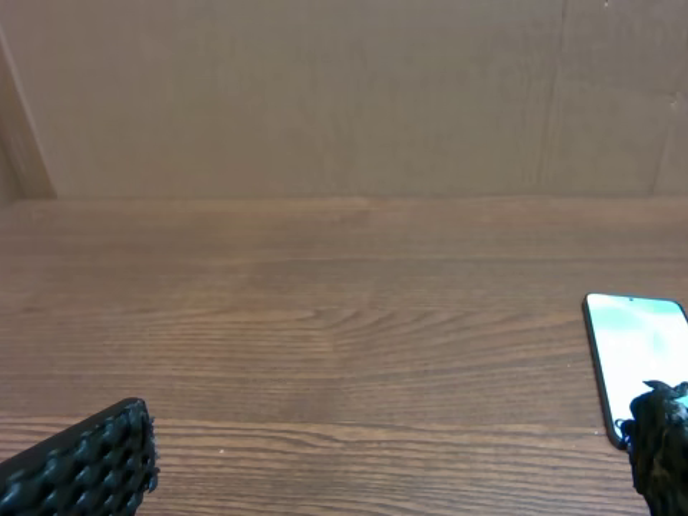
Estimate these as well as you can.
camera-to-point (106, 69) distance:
590 millimetres
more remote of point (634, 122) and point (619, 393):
Point (634, 122)
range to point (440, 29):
520 millimetres
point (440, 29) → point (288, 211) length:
280 millimetres
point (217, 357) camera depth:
368 millimetres
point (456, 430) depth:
289 millimetres
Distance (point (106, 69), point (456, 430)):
579 millimetres
